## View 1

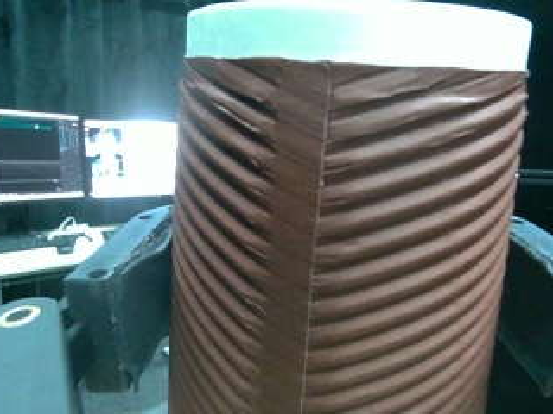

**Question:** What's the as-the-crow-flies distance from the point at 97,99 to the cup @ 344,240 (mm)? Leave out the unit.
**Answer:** 2053

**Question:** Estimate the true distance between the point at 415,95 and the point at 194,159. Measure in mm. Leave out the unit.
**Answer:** 34

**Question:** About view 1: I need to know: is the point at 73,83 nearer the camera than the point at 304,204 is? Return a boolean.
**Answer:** false

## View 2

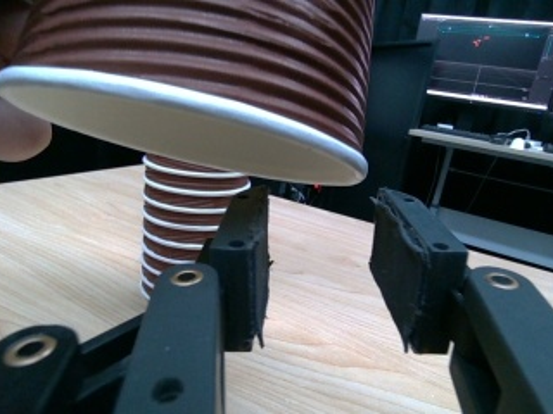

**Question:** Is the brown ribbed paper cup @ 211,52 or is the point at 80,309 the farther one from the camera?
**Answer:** point at 80,309

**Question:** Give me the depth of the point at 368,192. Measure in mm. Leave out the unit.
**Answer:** 1746

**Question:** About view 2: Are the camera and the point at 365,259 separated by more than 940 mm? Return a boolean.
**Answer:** false

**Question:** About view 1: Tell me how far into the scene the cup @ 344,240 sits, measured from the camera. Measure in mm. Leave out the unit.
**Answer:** 50

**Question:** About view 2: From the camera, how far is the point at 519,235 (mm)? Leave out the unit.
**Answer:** 1619

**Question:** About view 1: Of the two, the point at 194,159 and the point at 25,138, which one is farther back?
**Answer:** point at 25,138

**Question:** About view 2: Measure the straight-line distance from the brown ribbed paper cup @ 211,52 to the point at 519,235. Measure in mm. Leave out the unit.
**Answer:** 1897

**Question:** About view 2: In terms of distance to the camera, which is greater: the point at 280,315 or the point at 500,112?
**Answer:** point at 500,112

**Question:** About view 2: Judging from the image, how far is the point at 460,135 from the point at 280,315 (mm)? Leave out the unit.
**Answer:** 1496

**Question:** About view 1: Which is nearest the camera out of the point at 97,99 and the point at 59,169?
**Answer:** point at 59,169

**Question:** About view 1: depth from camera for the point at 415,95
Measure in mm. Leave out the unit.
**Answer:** 48

